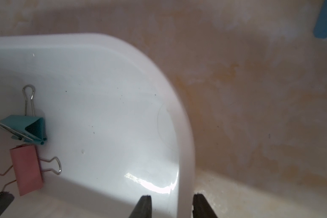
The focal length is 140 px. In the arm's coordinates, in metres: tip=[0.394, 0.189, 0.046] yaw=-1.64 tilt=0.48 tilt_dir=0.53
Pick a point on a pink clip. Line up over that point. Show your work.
Pink clip: pixel (27, 169)
Spot straight below the gripper: (180, 183)
Offset right in the image ≈ -0.184 m
Offset up in the image ≈ -0.004 m
Image right, in the arm's axes = (cos(yaw), sin(yaw)) = (cos(-1.64), sin(-1.64)) = (-0.069, -0.998)
Image up, in the arm's axes = (-sin(yaw), cos(yaw)) = (0.998, -0.069)
Move = offset right × image right + offset up × image up = -0.184 × (-0.069, -0.998) + (-0.004) × (0.998, -0.069) = (0.009, 0.184) m
Target = tip + move = (0.394, 0.189) + (0.009, 0.184) = (0.403, 0.373) m
Distance to move = √(0.009² + 0.184²) = 0.184 m
Lined up already (within 0.02 m)? 0.184 ≥ 0.02, so no
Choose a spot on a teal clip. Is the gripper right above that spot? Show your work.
Teal clip: pixel (27, 127)
Spot straight below the gripper: (180, 183)
Offset right in the image ≈ -0.171 m
Offset up in the image ≈ 0.044 m
Image right, in the arm's axes = (cos(yaw), sin(yaw)) = (cos(-1.64), sin(-1.64)) = (-0.069, -0.998)
Image up, in the arm's axes = (-sin(yaw), cos(yaw)) = (0.998, -0.069)
Move = offset right × image right + offset up × image up = -0.171 × (-0.069, -0.998) + 0.044 × (0.998, -0.069) = (0.056, 0.168) m
Target = tip + move = (0.394, 0.189) + (0.056, 0.168) = (0.450, 0.357) m
Distance to move = √(0.056² + 0.168²) = 0.177 m
Lined up (within 0.02 m)? 0.177 ≥ 0.02, so no
